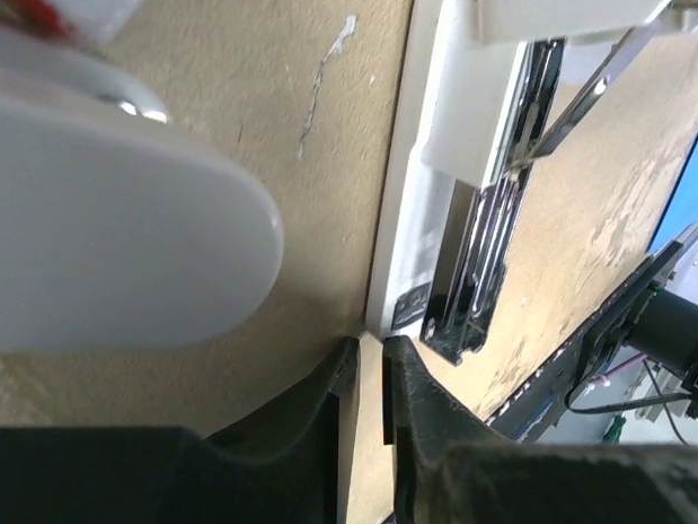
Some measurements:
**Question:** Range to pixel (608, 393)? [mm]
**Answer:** 520 mm

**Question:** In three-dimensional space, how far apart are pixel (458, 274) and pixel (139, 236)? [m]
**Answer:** 0.095 m

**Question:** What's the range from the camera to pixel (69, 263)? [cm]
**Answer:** 4.5 cm

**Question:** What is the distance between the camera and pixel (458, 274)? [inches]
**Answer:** 5.0 in

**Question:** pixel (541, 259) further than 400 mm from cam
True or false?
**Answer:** false

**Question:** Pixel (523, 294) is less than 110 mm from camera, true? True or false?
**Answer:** false

